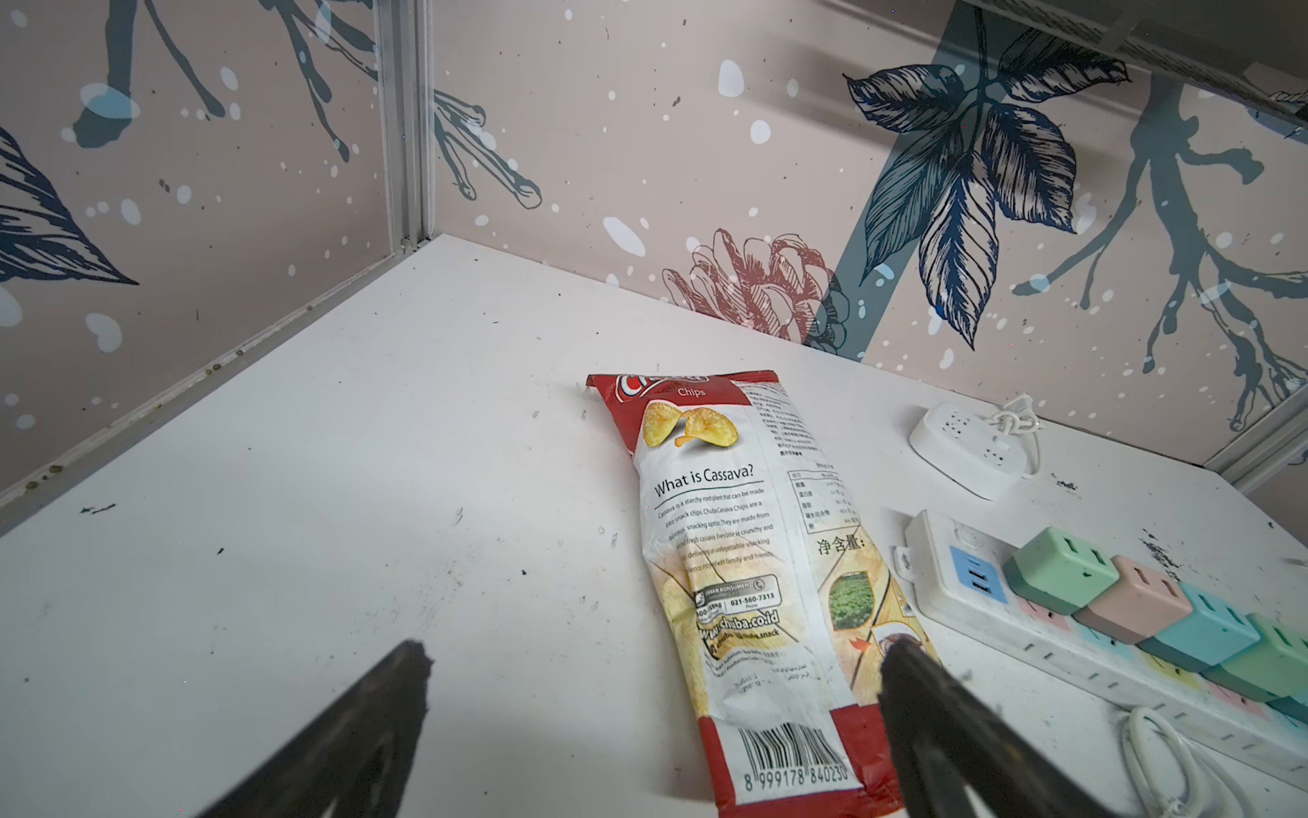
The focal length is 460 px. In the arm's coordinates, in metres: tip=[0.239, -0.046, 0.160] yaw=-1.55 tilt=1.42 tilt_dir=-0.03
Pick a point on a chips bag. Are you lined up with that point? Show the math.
Chips bag: pixel (742, 553)
Going straight down, the gripper lands: below the picture
Gap right in the picture ~ 0.091 m
Gap up in the picture ~ 0.123 m
Picture right, in the arm's axes = (cos(yaw), sin(yaw)) = (cos(-1.55), sin(-1.55)) = (0.021, -1.000)
Picture up, in the arm's axes = (-sin(yaw), cos(yaw)) = (1.000, 0.021)
Move = gap right * picture right + gap up * picture up = 0.091 * (0.021, -1.000) + 0.123 * (1.000, 0.021) = (0.125, -0.088) m
New position = tip + move = (0.239, -0.046) + (0.125, -0.088) = (0.364, -0.134) m
Length of the move = sqrt(0.125**2 + (-0.088)**2) = 0.153 m
Lined up (within 0.02 m)? 0.153 >= 0.02, so no
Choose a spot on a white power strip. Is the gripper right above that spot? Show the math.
White power strip: pixel (990, 610)
Going straight down, the gripper lands: below the picture
Gap right in the picture ~ 0.269 m
Gap up in the picture ~ 0.119 m
Picture right, in the arm's axes = (cos(yaw), sin(yaw)) = (cos(-1.55), sin(-1.55)) = (0.021, -1.000)
Picture up, in the arm's axes = (-sin(yaw), cos(yaw)) = (1.000, 0.021)
Move = gap right * picture right + gap up * picture up = 0.269 * (0.021, -1.000) + 0.119 * (1.000, 0.021) = (0.125, -0.267) m
New position = tip + move = (0.239, -0.046) + (0.125, -0.267) = (0.364, -0.313) m
Length of the move = sqrt(0.125**2 + (-0.267)**2) = 0.295 m
Lined up (within 0.02 m)? 0.295 >= 0.02, so no
